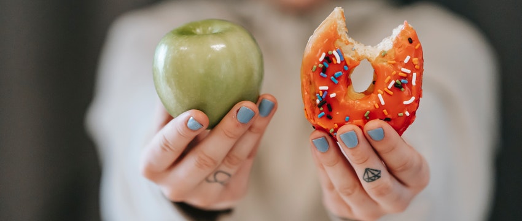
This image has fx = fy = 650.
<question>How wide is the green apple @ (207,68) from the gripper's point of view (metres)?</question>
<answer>about 0.078 meters</answer>
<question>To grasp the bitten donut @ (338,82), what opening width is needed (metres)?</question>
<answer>about 0.084 meters</answer>
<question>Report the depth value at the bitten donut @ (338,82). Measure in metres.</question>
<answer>about 0.454 meters</answer>
